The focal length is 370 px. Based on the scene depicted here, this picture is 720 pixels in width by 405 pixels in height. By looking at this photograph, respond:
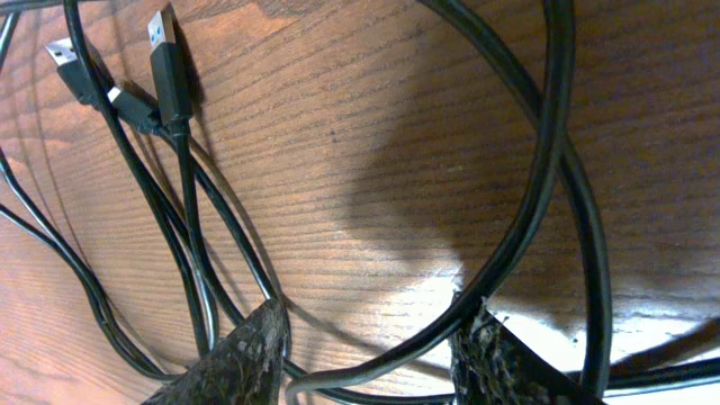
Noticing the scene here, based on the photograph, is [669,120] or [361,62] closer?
[669,120]

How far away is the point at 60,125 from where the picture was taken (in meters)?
0.20

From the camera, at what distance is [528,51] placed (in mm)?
80

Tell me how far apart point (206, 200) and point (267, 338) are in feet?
0.31

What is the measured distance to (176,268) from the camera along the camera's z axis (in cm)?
18.1

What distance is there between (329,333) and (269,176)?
62 mm

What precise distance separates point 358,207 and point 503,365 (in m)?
0.06

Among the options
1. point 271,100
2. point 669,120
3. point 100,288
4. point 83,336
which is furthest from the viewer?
point 83,336

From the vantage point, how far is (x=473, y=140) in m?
0.09

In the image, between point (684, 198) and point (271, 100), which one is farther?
point (271, 100)

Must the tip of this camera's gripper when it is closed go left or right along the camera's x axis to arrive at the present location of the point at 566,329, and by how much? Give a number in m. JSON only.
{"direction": "right", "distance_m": 0.053}

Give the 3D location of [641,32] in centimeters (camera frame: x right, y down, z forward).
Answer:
(5.5, -3.2, 6.9)

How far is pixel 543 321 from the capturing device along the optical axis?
0.308 ft

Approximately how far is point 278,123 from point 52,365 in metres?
0.40

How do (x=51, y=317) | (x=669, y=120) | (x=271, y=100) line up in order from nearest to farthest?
(x=669, y=120), (x=271, y=100), (x=51, y=317)

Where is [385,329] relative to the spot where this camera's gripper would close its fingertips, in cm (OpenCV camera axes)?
(1.0, 0.8, 2.7)

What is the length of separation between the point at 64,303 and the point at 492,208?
1.103 feet

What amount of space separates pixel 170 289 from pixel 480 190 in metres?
0.17

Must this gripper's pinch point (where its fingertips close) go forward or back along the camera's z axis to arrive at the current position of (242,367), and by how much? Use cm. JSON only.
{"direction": "back", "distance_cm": 3.0}

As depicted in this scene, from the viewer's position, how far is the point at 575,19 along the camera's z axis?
7.4cm

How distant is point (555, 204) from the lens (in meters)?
0.09

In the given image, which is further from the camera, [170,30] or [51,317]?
[51,317]

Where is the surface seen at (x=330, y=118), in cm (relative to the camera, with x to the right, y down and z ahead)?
(-0.8, -2.5, 11.1)

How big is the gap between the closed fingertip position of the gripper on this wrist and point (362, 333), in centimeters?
3.5

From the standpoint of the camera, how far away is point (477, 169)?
0.09 metres

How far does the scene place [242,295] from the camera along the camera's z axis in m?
0.16

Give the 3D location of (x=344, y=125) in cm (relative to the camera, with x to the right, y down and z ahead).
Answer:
(-0.4, -2.3, 10.9)
